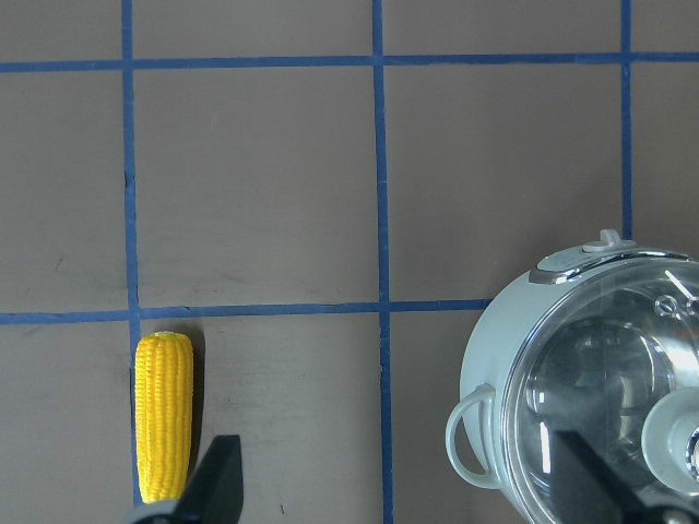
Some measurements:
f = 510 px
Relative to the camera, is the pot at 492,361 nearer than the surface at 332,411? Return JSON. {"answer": true}
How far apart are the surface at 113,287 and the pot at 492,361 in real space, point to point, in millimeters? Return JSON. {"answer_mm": 354}
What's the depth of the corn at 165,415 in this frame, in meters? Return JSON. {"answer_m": 0.441}
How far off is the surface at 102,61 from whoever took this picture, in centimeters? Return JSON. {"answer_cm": 48.1}
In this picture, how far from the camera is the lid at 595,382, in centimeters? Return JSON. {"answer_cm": 43.1}
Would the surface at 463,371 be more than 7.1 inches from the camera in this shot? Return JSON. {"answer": true}
